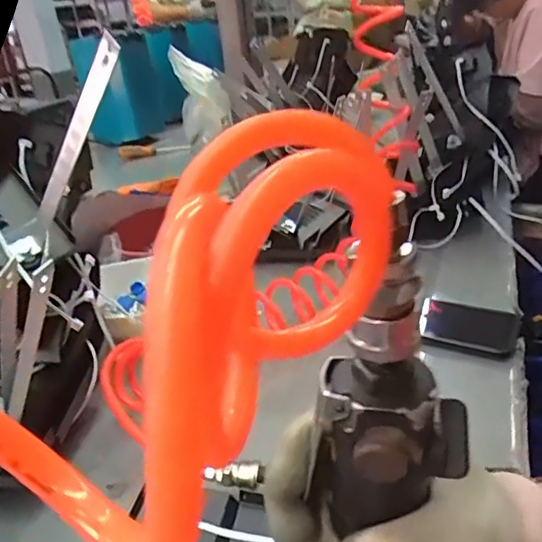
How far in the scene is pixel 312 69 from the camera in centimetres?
121.9

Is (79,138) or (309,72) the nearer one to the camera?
(79,138)

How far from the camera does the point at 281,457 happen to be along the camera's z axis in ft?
0.70

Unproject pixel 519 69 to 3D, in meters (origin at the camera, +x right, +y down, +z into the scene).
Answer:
(0.619, -0.503, 1.328)

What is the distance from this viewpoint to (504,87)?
0.83 meters

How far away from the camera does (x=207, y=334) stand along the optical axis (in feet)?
0.26

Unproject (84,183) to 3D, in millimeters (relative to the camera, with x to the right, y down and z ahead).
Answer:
(-427, -200, 1221)

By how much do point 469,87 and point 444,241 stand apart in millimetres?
253

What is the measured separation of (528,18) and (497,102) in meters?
0.42

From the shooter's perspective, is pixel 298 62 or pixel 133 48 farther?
pixel 133 48

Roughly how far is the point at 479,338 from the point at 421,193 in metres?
0.26

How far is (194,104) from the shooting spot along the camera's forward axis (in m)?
1.54

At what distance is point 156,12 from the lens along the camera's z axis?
2.42 meters

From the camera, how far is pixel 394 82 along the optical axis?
2.414 feet

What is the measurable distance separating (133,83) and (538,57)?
131.1 cm

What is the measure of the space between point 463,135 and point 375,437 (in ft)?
2.34

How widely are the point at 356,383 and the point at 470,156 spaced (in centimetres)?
70.3

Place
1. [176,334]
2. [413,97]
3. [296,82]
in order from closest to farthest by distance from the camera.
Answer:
[176,334], [413,97], [296,82]

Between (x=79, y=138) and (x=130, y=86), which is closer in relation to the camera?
(x=79, y=138)

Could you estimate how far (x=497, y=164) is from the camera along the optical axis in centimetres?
81.6

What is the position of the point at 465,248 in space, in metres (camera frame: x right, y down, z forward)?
(0.283, -0.032, 0.777)

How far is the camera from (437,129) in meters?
0.80

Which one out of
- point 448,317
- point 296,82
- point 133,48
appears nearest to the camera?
point 448,317
